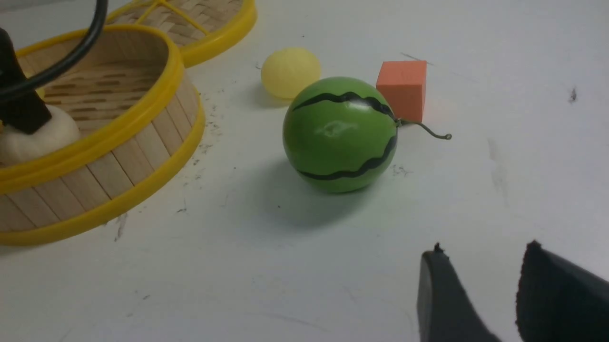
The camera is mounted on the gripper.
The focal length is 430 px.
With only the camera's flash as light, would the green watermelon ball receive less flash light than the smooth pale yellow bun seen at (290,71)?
no

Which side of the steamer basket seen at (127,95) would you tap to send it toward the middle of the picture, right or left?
left

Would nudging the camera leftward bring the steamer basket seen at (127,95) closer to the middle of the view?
yes

